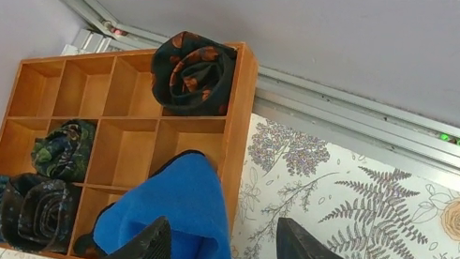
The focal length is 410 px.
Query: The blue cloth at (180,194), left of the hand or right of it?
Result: Left
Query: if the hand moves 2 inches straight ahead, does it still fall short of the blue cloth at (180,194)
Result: Yes
